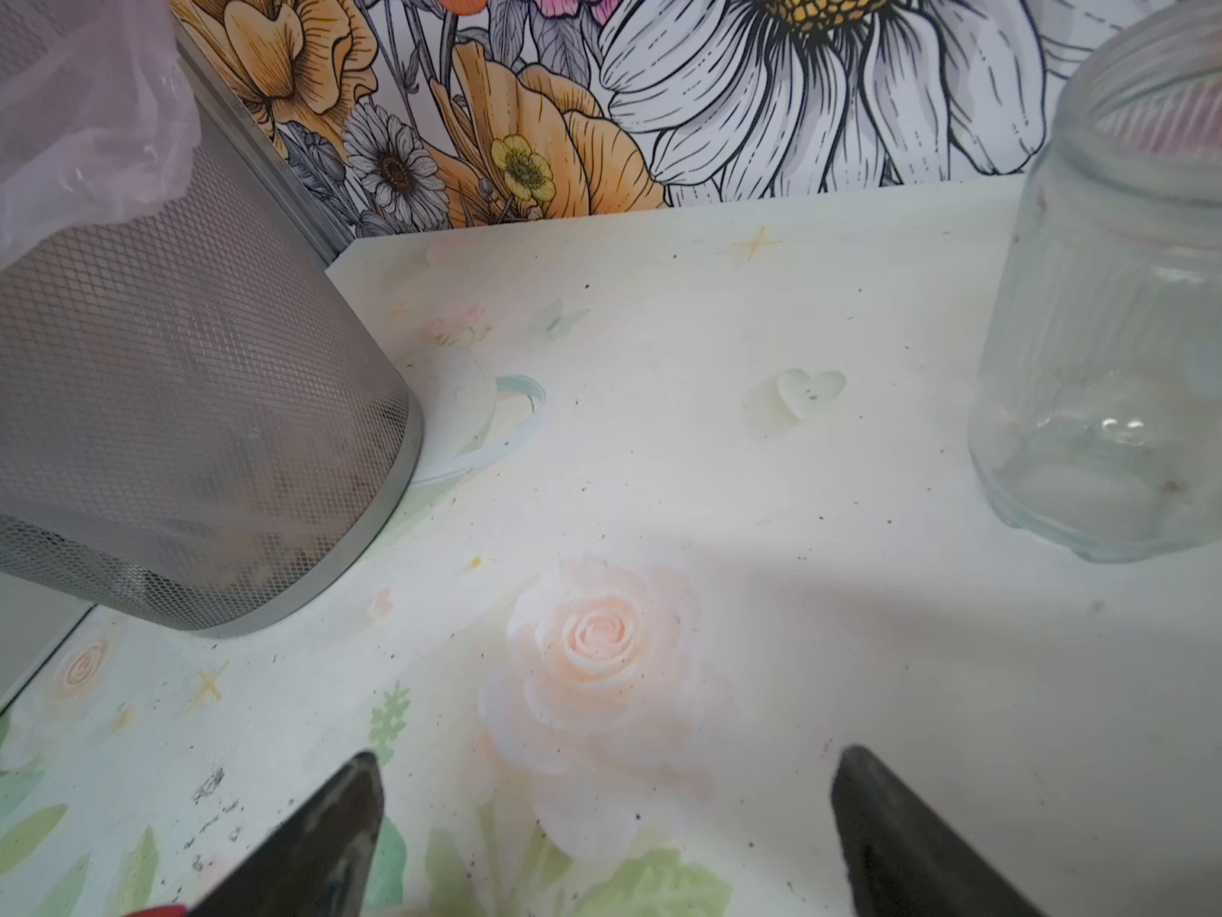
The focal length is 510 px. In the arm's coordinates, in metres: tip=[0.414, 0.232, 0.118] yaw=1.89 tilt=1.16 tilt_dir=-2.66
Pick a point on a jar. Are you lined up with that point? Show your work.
Jar: at (1163, 403)
Going straight down, the gripper lands at: (723, 837)
Gap right in the image ≈ 0.131 m
Gap up in the image ≈ 0.071 m
Image right, in the arm's axes = (cos(yaw), sin(yaw)) = (cos(1.89), sin(1.89)) = (-0.314, 0.949)
Image up, in the arm's axes = (-sin(yaw), cos(yaw)) = (-0.949, -0.314)
Move = gap right × image right + gap up × image up = 0.131 × (-0.314, 0.949) + 0.071 × (-0.949, -0.314) = (-0.109, 0.102) m
New position = tip + move = (0.414, 0.232) + (-0.109, 0.102) = (0.305, 0.334) m
Distance to move = √((-0.109)² + 0.102²) = 0.149 m
Lined up (within 0.02 m)? 0.149 ≥ 0.02, so no
